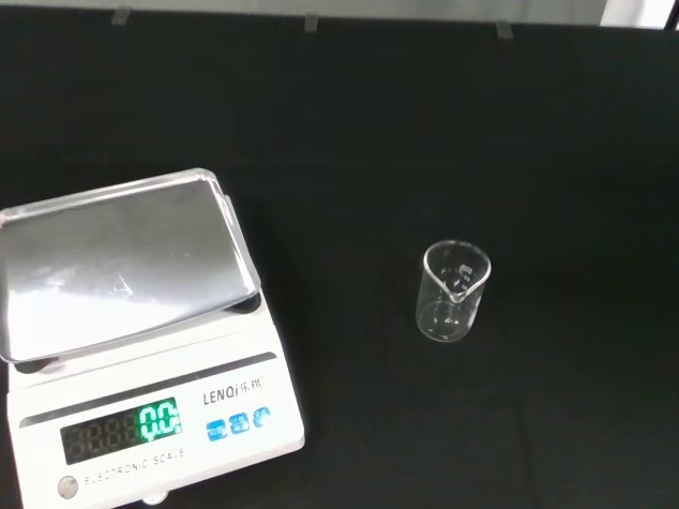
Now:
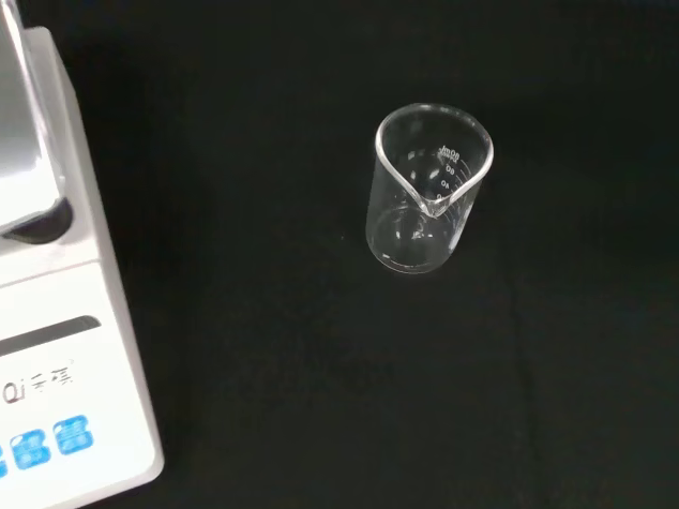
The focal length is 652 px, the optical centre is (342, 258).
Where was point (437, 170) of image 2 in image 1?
[459, 280]
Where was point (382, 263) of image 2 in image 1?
[426, 334]
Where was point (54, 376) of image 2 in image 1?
[252, 384]
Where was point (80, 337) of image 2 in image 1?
[266, 363]
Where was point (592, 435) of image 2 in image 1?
[557, 438]
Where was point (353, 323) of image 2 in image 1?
[409, 370]
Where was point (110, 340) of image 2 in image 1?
[281, 365]
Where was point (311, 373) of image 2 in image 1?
[385, 398]
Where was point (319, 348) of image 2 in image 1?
[389, 384]
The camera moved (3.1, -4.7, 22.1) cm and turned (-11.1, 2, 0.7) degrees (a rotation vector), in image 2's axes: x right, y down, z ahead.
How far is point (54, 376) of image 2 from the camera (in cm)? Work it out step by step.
In image 1: (252, 384)
Lens distortion: small
With the camera's turn undone = (252, 384) rotated by (11.1, -2, -0.7) degrees = (231, 258)
Disparity in x = 231 − 54 = 177 px
Pixels from centre = 231 − 342 = -111 px
Depth = (focal length × move right − pixels from centre × move ahead) ÷ disparity = (652 × 3.1 − (-111) × 22.1) ÷ 177 = (2021.2 − (-2453.1)) ÷ 177 = 4474.3 ÷ 177 = 25.3 cm
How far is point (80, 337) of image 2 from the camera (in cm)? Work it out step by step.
In image 1: (266, 363)
Lens distortion: small
With the camera's turn undone = (266, 363) rotated by (11.1, -2, -0.7) degrees = (244, 237)
Disparity in x = 244 − 80 = 164 px
Pixels from centre = 244 − 342 = -98 px
Depth = (focal length × move right − pixels from centre × move ahead) ÷ disparity = (652 × 3.1 − (-98) × 22.1) ÷ 164 = (2021.2 − (-2165.8)) ÷ 164 = 4187 ÷ 164 = 25.5 cm
